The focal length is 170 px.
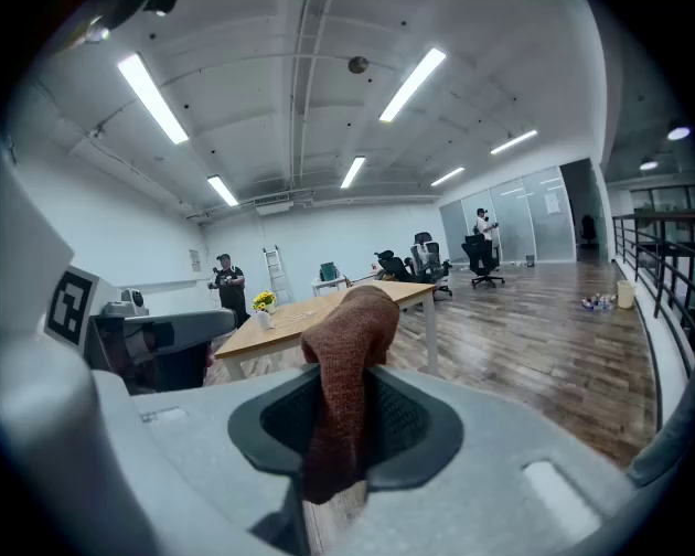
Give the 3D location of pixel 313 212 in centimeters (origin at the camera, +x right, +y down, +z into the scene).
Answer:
(-98.1, -191.8, 462.9)

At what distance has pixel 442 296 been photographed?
279.0 cm

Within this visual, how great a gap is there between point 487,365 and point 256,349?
1544 mm

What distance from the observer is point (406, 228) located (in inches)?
214.45

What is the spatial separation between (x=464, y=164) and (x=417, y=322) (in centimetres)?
546.6

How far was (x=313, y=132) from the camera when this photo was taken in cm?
257.8

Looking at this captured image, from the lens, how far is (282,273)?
4.386 metres

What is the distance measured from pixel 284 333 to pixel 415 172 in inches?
252.77

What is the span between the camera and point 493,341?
1.182 meters

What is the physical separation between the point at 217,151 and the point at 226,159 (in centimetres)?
28.0

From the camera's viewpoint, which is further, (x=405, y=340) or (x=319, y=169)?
(x=319, y=169)

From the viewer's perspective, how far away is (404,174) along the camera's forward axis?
16.348 feet

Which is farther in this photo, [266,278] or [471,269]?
[266,278]

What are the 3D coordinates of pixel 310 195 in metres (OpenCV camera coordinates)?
(-0.969, -2.158, 4.065)

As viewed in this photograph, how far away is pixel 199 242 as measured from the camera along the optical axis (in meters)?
3.514

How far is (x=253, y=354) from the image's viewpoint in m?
0.625

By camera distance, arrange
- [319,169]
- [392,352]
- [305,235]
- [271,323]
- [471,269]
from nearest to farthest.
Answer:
[271,323] → [392,352] → [471,269] → [319,169] → [305,235]

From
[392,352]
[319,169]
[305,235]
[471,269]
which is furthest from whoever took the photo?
[305,235]

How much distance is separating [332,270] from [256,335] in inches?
73.92

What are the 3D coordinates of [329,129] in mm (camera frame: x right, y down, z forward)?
(-355, -2870, 2593)

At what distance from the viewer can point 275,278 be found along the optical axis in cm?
433.6

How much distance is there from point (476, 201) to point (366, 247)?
387.5 cm
